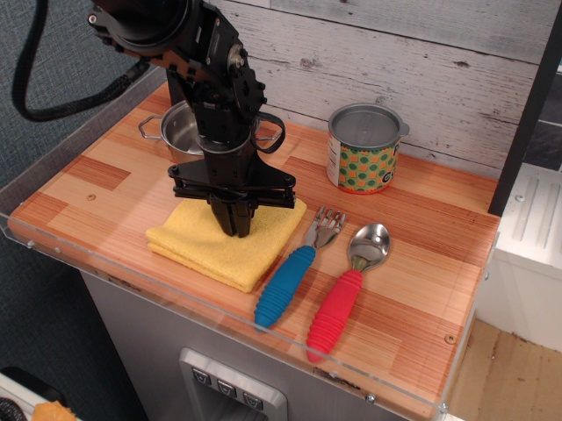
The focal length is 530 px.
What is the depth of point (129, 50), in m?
0.295
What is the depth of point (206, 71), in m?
0.303
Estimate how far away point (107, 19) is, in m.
0.272
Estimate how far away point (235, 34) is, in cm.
32.9
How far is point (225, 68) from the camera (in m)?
0.320
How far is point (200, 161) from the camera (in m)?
0.434
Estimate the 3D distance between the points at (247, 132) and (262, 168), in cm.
4.6
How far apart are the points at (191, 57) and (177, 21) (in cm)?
4.0
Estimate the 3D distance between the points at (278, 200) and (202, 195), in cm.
6.4
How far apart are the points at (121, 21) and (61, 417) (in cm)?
19.4
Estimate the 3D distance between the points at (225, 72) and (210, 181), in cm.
11.6
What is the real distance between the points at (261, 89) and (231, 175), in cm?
6.9
